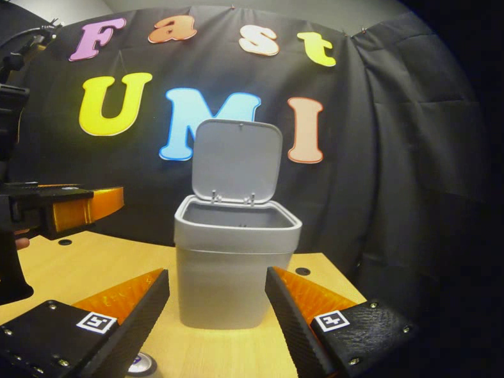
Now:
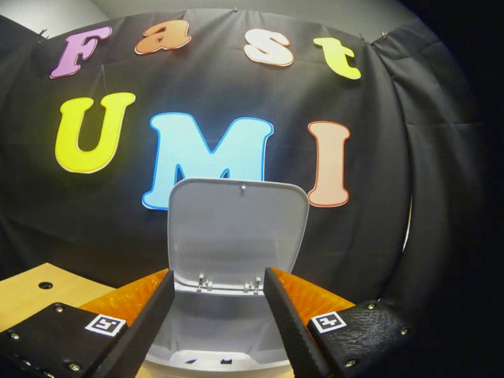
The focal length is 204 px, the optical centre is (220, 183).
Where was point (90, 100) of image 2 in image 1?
[111, 79]
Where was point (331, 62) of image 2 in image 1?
[310, 53]
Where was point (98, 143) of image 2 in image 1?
[120, 112]
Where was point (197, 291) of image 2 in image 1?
[211, 204]
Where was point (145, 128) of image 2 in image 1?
[160, 100]
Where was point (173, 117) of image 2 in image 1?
[184, 91]
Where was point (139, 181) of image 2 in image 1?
[156, 140]
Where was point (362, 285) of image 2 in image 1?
[344, 238]
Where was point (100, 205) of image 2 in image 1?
[121, 161]
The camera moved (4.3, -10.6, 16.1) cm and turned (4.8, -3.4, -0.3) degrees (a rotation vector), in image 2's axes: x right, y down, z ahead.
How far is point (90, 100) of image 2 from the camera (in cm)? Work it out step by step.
In image 1: (111, 79)
Lens distortion: too large to triangulate
Depth ~ 52.3 cm
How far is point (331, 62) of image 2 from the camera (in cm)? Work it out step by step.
In image 1: (310, 53)
Lens distortion: too large to triangulate
Depth ~ 57.1 cm
